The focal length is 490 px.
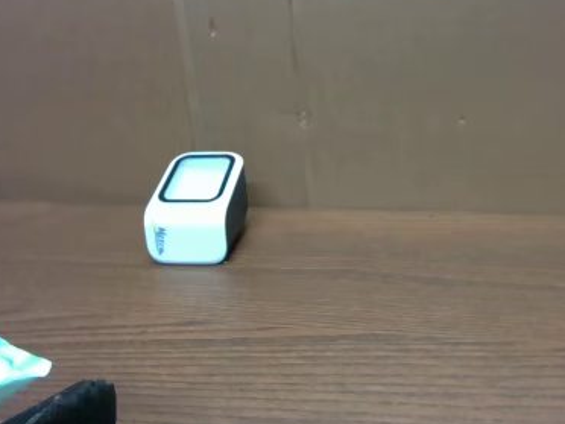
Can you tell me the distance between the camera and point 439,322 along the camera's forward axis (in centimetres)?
40.2

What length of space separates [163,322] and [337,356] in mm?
164

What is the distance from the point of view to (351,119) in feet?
1.962

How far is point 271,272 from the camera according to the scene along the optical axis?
0.514 meters

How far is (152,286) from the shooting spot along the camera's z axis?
513 mm

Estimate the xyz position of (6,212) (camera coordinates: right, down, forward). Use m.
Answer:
(-0.384, 0.001, 0.751)

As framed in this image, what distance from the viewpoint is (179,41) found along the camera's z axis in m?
0.627

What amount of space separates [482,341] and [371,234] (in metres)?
0.216

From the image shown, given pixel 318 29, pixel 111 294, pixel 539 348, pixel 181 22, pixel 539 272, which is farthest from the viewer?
pixel 181 22

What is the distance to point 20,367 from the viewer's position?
0.825ft

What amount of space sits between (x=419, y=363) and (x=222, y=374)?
15.0 centimetres

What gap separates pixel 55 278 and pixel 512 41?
0.549m

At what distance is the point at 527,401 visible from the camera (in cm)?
31.2

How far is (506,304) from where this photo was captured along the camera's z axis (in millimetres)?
416

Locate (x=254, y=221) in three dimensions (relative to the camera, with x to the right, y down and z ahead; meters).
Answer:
(-0.033, 0.012, 0.639)

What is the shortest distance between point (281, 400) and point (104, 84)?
1.657 feet

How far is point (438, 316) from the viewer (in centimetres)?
41.1

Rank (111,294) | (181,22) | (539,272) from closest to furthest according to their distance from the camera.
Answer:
(539,272) < (111,294) < (181,22)

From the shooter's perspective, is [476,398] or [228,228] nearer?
[476,398]

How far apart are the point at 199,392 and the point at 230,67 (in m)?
0.401

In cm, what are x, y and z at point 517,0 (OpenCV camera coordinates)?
(24.7, -22.2, 49.4)

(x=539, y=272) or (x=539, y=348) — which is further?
(x=539, y=272)

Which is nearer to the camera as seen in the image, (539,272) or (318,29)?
(539,272)
